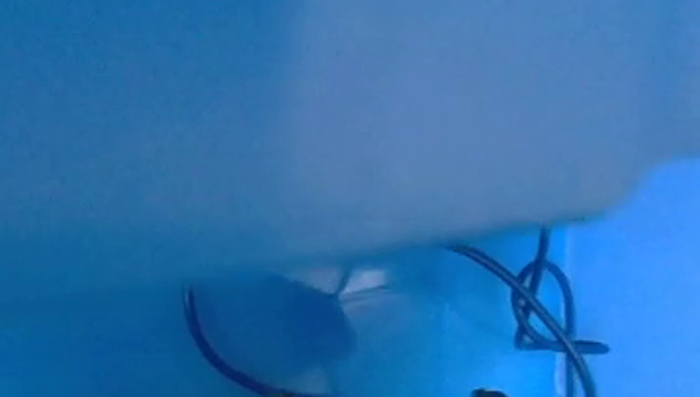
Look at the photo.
The camera sees the spot at (307,311) at a depth of 15.2 centimeters.
Looking through the camera, the spot at (268,315) is about 14.8 centimeters away.
The spot at (268,315) and the spot at (321,327) sit about 1.1 centimeters from each other.
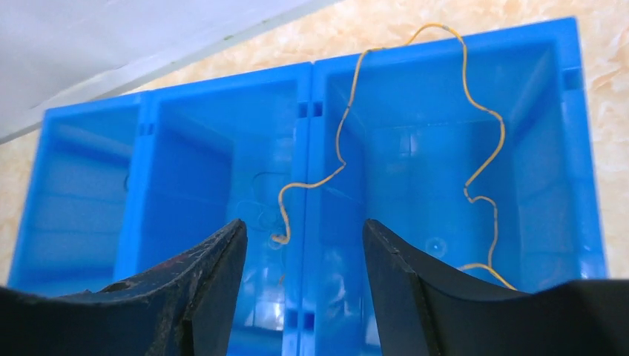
The camera sees the spot at (145,112) at a depth of 27.8 centimeters.
Looking through the camera, the spot at (84,21) is about 39.0 centimeters away.
The spot at (187,208) and the spot at (587,133) sit about 29.8 centimeters from each other.
